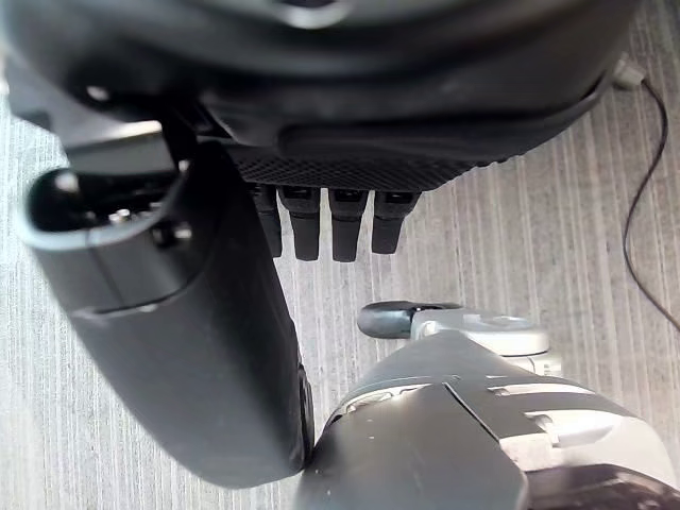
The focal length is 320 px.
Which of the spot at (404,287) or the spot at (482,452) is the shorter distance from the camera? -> The spot at (482,452).
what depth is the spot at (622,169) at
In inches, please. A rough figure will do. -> About 21 inches.
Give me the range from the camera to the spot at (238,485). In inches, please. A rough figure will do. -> About 3 inches.
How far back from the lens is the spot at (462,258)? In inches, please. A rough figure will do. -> About 22 inches.
